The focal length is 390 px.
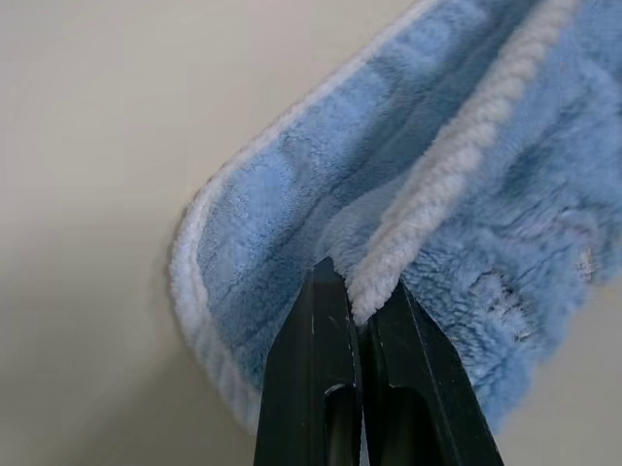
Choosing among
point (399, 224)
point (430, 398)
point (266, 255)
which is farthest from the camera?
point (266, 255)

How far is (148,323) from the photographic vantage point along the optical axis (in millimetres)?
104

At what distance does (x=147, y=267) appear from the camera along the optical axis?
4.38 inches

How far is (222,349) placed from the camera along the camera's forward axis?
9.4 cm

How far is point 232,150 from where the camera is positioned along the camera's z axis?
0.411 feet

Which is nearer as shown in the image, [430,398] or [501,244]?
[430,398]

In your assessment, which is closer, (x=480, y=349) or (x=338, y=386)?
(x=338, y=386)

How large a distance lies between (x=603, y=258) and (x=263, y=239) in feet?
0.290

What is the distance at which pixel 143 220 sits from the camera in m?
0.117

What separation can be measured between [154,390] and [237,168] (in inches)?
2.61

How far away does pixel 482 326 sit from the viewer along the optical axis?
0.085 metres

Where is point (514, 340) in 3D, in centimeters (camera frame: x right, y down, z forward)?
(4.6, 2.4, 8.6)

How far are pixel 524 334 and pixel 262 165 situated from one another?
3.28 inches

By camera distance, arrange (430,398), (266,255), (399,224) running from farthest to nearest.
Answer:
(266,255)
(399,224)
(430,398)

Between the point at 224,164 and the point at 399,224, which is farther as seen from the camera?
the point at 224,164

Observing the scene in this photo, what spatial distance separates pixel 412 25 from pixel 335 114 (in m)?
0.051

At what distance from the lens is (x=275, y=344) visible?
0.065 meters

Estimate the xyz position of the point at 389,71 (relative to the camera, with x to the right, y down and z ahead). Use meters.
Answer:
(0.027, -0.056, 0.131)

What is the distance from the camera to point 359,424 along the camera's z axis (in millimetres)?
62

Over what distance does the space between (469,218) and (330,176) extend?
0.044 meters

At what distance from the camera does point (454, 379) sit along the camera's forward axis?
0.061 meters

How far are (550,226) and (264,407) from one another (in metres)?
0.083

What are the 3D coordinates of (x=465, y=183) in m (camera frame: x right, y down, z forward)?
(0.035, -0.012, 0.086)
